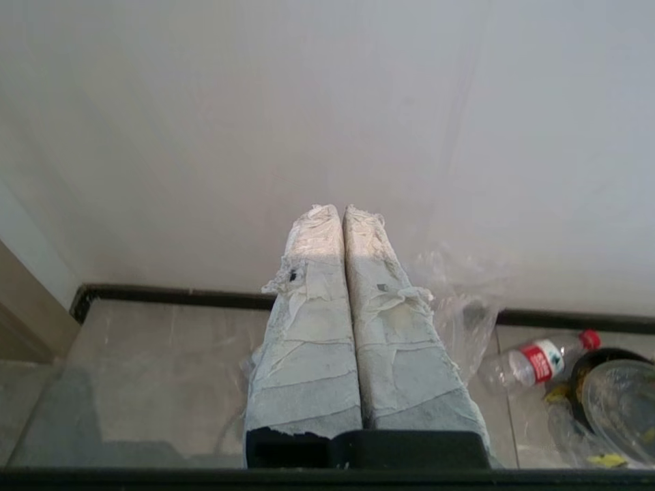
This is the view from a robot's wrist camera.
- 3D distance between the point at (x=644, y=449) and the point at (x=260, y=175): 66.8 cm
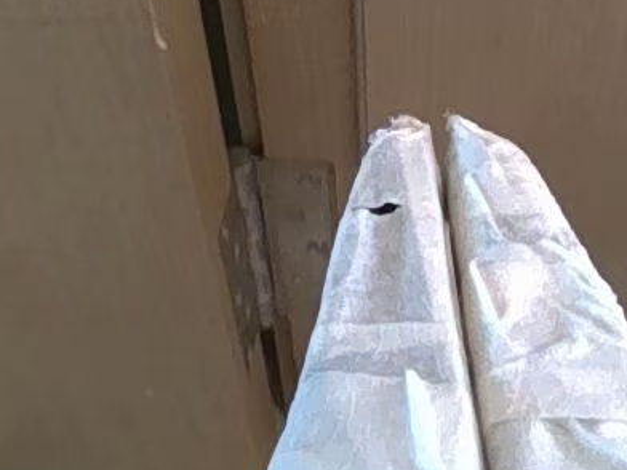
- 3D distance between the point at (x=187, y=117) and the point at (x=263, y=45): 6.9 cm
